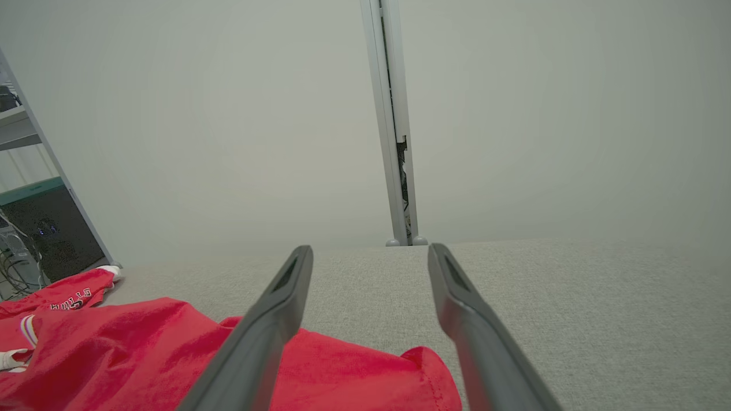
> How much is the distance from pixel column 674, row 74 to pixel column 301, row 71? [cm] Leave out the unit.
74.8
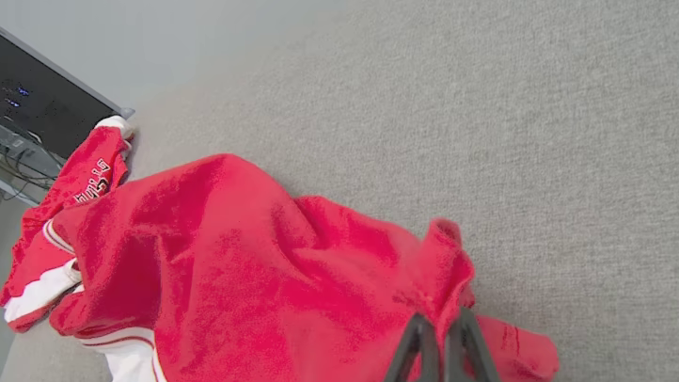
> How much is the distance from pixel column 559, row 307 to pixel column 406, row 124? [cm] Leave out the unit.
15.9
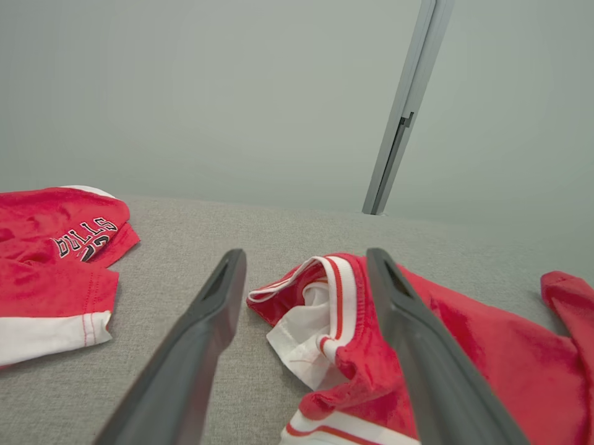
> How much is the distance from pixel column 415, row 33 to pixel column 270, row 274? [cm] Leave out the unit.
60.9
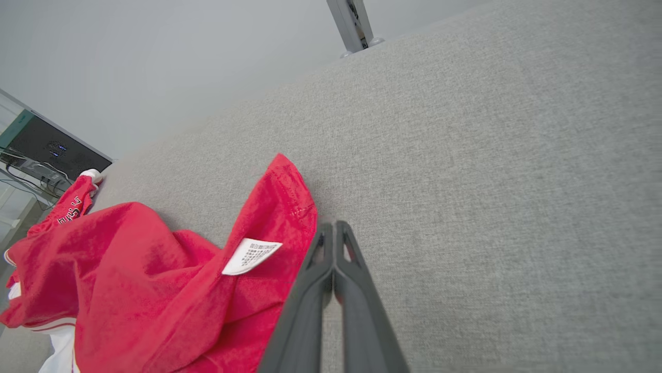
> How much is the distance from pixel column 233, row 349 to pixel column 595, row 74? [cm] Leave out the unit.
29.6
